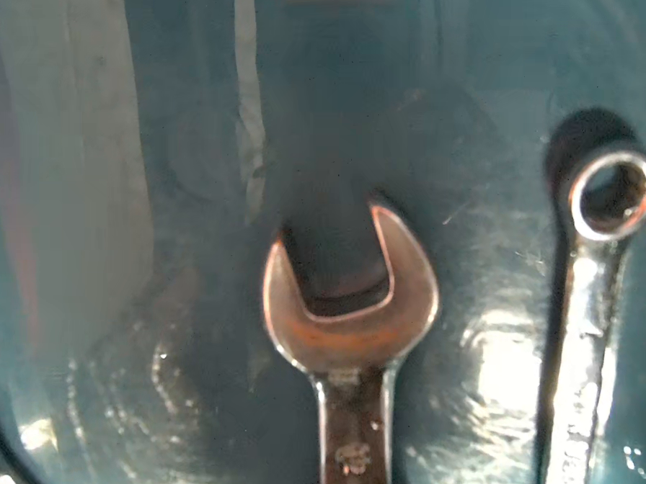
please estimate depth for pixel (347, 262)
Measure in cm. 7.3
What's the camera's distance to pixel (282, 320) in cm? 7.4
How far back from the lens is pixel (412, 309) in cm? 7.3
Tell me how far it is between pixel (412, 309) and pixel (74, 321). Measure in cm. 5.3
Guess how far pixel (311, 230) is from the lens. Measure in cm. 7.2
